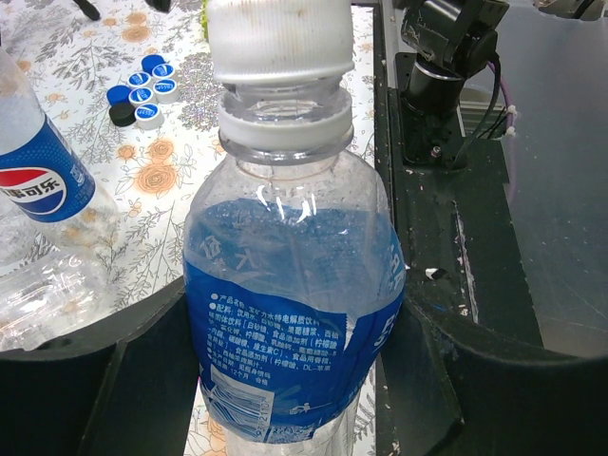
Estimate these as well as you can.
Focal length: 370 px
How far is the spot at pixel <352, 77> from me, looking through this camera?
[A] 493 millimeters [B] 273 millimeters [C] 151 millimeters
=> [A]
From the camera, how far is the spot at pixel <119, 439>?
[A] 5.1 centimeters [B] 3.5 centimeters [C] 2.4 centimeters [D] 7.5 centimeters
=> [D]
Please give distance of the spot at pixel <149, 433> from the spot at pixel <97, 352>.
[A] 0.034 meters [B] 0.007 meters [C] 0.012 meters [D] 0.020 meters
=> [A]
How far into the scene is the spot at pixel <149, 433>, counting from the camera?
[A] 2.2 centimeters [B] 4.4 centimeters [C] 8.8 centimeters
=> [C]
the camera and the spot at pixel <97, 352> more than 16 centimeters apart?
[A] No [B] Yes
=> [A]
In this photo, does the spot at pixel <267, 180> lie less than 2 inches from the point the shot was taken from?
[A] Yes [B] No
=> [B]
